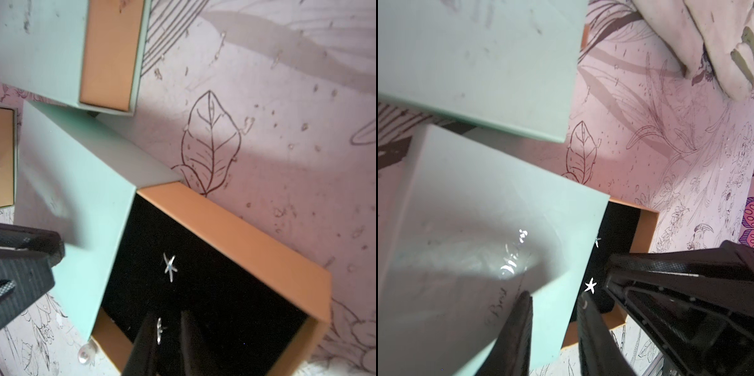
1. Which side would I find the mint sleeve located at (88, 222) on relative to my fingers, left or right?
left
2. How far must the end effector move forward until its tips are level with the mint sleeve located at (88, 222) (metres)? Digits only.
0.027
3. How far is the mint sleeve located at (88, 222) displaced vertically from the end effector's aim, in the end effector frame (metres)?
up by 0.030
